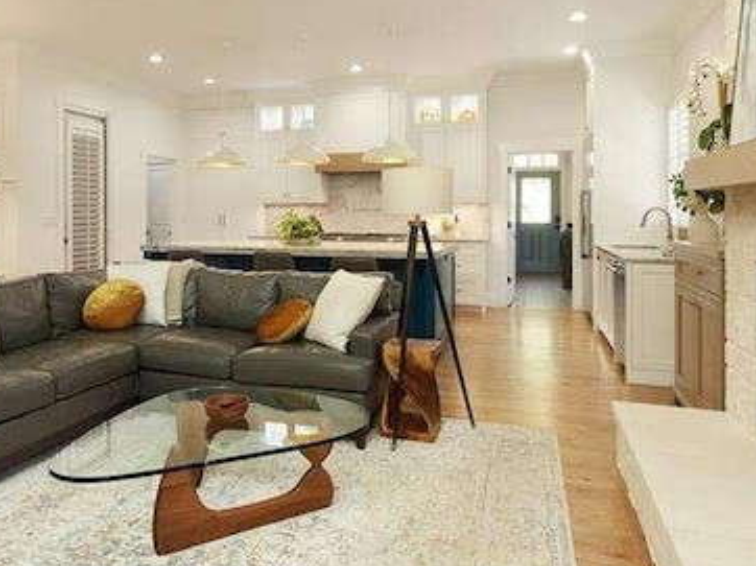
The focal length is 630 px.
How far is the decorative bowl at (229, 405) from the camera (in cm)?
264.6
